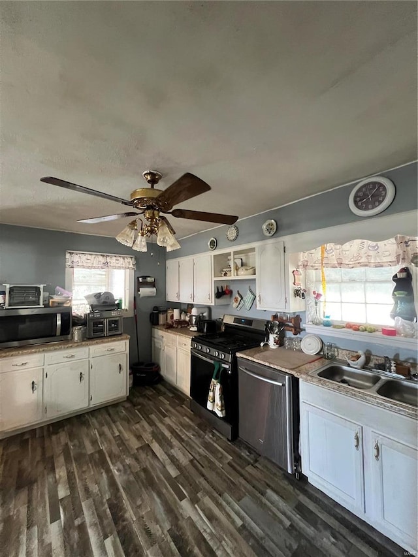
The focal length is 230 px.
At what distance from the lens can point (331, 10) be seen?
28.2 inches

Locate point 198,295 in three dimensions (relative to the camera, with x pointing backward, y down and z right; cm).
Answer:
(-341, 26, -16)

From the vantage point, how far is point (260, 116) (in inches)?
45.6

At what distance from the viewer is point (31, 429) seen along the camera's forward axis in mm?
2549

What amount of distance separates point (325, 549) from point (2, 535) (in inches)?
79.9

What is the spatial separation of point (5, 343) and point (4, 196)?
1.59 meters

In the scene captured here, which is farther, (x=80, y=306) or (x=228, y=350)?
(x=80, y=306)

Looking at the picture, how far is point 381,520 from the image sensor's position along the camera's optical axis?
1.40 metres

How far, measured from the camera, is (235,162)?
1583 millimetres

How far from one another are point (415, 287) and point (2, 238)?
176 inches

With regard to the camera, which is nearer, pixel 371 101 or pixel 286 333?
pixel 371 101

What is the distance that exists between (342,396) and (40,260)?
3.82 metres

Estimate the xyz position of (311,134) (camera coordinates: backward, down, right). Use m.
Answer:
(-1.30, -0.83, 0.59)

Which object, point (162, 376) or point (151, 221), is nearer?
point (151, 221)

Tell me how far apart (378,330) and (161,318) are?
3.12 metres

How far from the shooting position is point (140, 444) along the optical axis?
2264mm

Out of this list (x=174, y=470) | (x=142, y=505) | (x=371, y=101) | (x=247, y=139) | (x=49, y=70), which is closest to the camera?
(x=49, y=70)

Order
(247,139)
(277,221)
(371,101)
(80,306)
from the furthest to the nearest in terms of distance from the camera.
(80,306) > (277,221) > (247,139) > (371,101)

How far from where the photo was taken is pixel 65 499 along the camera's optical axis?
5.51 ft

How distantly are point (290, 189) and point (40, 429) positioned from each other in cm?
371

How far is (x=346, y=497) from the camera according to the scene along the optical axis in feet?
5.11

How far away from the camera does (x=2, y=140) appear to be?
130 cm

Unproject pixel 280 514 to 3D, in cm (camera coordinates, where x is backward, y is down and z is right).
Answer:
(-157, 164, 50)
